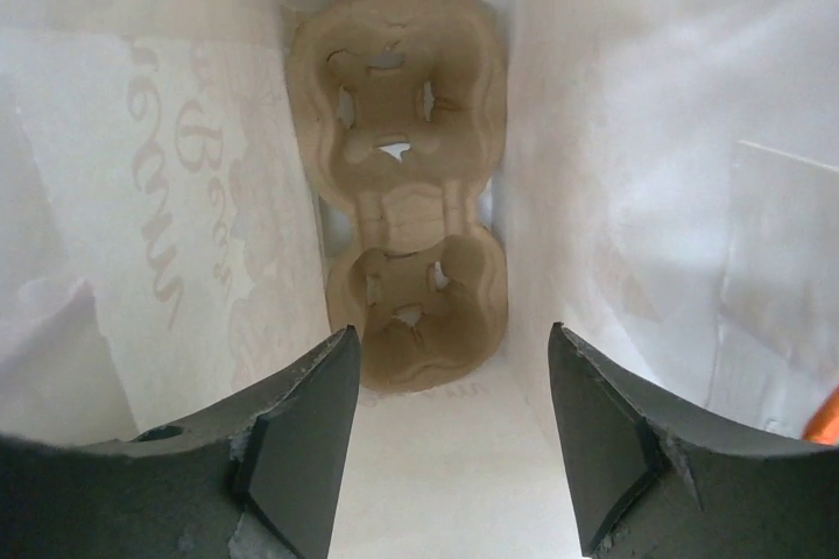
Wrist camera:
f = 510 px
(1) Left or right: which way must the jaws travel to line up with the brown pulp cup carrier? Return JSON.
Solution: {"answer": "left"}
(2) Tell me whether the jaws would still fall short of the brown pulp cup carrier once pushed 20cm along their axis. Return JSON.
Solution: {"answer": false}
